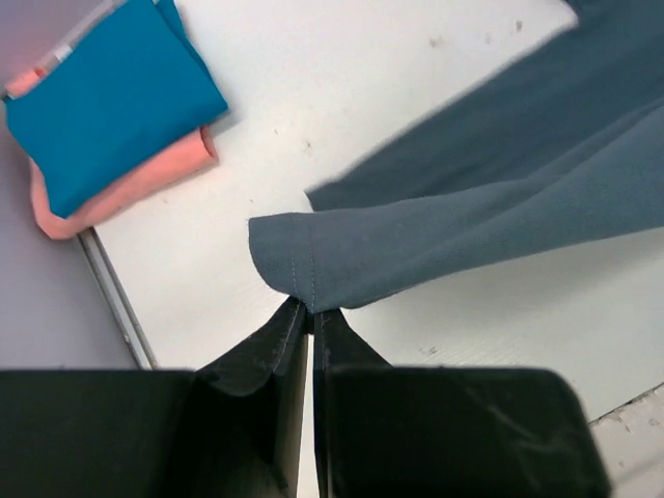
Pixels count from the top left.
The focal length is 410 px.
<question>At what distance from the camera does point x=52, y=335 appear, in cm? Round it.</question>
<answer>44 centimetres</answer>
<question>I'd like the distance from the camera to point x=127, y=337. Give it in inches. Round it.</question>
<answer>19 inches</answer>
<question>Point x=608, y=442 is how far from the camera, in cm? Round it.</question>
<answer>40 centimetres</answer>
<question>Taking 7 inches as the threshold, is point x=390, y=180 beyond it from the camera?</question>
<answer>yes</answer>
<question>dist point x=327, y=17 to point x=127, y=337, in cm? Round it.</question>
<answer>47 centimetres</answer>
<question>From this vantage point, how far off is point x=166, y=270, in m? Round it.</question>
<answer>0.49 metres</answer>
